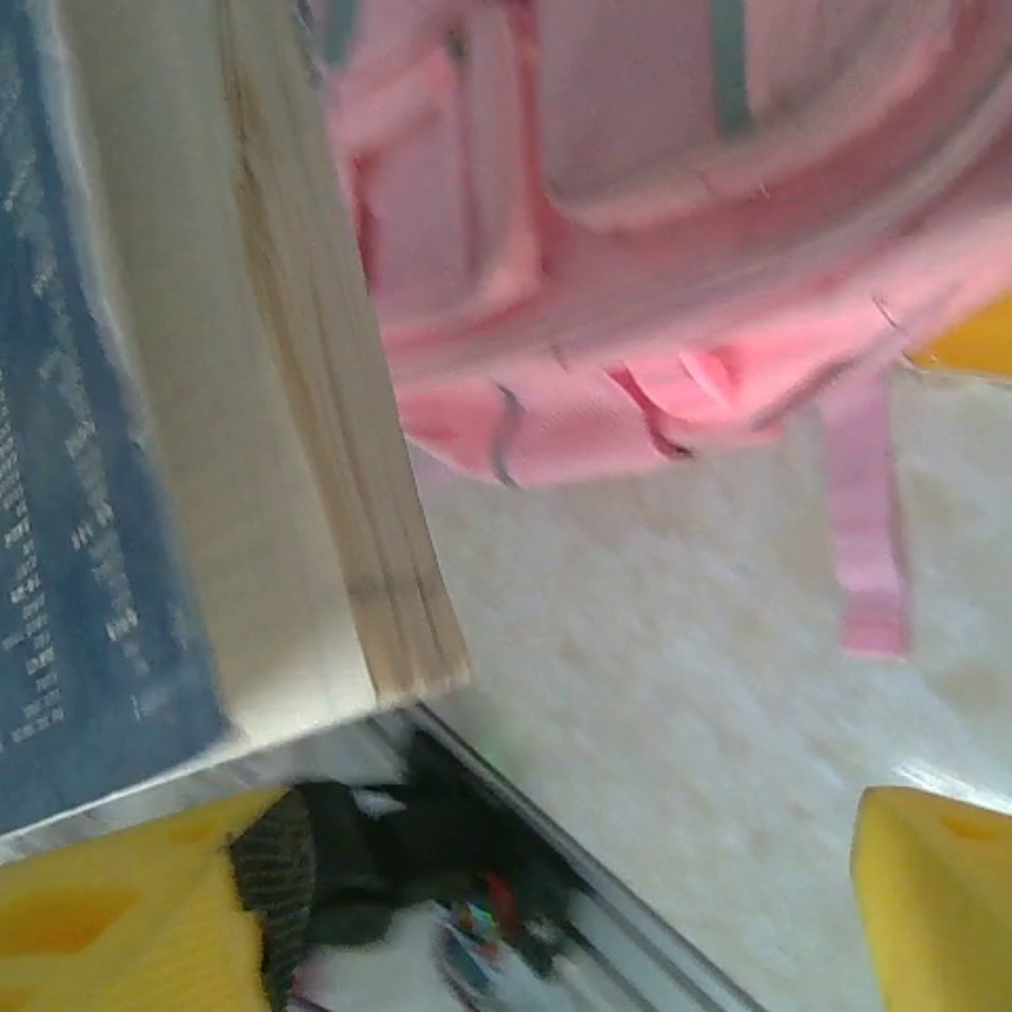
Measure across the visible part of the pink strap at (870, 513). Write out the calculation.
Real size ≈ 2.7 cm
Opposite edges: (829, 518), (899, 511)
Size in the image = √((899 - 829)² + (518 - 511)²) = 70 px
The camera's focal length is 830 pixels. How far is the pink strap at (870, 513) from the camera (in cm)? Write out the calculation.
Distance = focal length · real size / size in the image = 830 · 2.7 / 70 = 32.0 cm
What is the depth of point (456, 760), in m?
0.545
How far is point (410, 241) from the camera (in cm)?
35.1
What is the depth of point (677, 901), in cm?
38.9
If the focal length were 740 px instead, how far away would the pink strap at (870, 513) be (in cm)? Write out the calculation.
Distance = focal length · real size / size in the image = 740 · 2.7 / 70 = 28.5 cm
